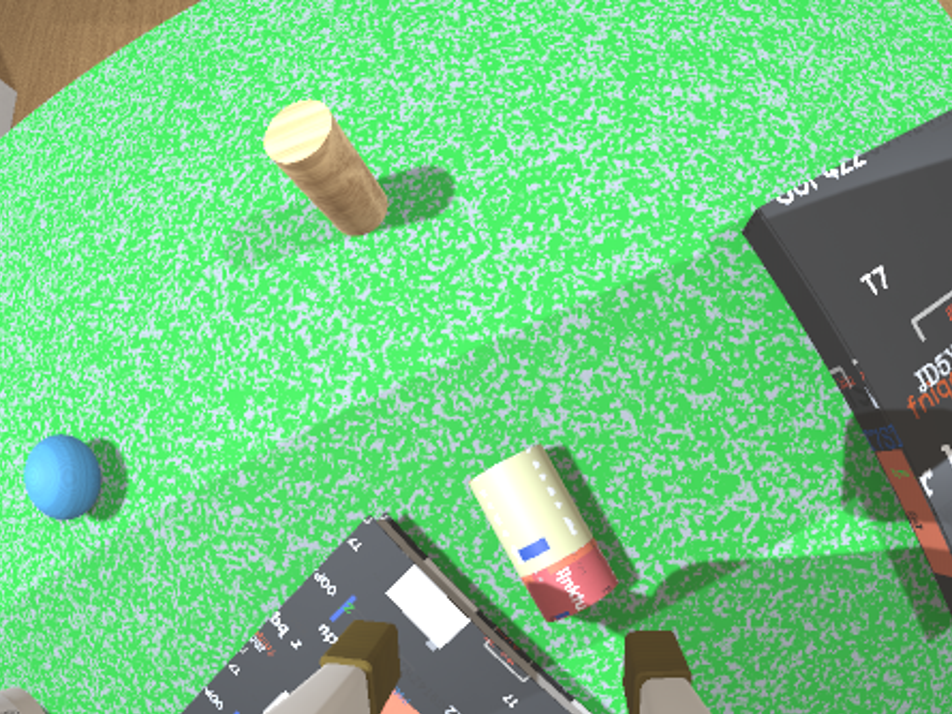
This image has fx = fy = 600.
The cylinder lies to the gripper's left.
Before approaching the battery, the arm must first move 0.005 m right and 0.011 m up.
The alignment correction needed for the ball in the end effector's frame is 0.182 m left and 0.018 m up.
The off-center distance of point (627, 99) from the gripper centerline is 0.036 m right.
Taken left-right from the claw, point (672, 118) is located 0.054 m right.
Compared with the jaws, point (689, 187) is off to the right.
According to the wrist camera, the cylinder sits relative to the claw's center line at 0.120 m up.
To be level with point (672, 118), the gripper must still advance 0.107 m.
